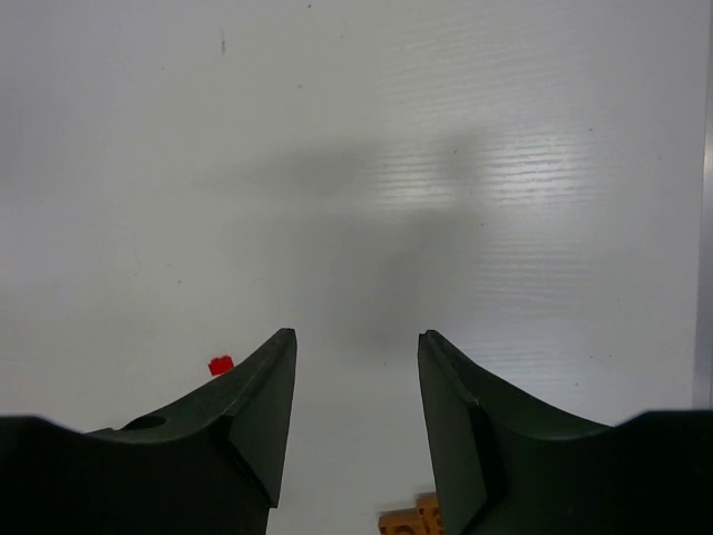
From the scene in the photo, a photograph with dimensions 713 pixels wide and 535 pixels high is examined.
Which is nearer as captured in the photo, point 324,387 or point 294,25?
point 294,25

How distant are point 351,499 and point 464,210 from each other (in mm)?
227

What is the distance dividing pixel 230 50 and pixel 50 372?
297 mm

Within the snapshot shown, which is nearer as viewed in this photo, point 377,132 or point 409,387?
point 377,132

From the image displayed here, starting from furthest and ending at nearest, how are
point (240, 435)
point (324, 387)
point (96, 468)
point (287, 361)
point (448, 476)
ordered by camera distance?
point (324, 387)
point (287, 361)
point (448, 476)
point (240, 435)
point (96, 468)

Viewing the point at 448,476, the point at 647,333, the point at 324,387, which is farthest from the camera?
the point at 324,387

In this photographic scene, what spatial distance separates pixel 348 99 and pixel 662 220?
19.4 centimetres

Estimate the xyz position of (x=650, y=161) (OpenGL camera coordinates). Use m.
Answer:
(0.157, 0.062, -0.239)

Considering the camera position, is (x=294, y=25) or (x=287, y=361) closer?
(x=287, y=361)

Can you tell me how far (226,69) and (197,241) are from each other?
0.377 feet

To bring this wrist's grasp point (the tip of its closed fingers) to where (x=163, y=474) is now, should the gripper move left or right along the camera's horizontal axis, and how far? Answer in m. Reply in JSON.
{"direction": "left", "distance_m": 0.020}

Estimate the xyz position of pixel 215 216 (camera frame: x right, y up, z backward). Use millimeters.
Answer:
(-102, 38, -300)

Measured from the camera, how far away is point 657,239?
24.6cm

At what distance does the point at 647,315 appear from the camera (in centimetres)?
25.6

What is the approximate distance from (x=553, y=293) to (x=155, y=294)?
10.84 inches

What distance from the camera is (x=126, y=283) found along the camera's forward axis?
32.7 centimetres

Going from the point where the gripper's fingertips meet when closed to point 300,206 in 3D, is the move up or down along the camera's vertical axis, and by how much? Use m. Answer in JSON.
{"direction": "up", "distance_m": 0.065}

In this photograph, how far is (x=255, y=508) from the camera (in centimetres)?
9.0

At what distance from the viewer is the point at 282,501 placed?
1.111ft

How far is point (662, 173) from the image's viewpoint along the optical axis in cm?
23.9

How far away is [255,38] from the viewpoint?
0.269m

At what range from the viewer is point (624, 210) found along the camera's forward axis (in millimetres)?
246

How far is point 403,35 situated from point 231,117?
0.119m

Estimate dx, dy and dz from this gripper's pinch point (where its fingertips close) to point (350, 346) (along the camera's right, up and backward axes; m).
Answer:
(-0.007, -0.028, -0.150)

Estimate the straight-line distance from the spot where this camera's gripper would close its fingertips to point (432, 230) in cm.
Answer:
13.9

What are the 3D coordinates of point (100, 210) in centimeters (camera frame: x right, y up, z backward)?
(-19.3, 4.6, -31.8)

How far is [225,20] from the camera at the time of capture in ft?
0.887
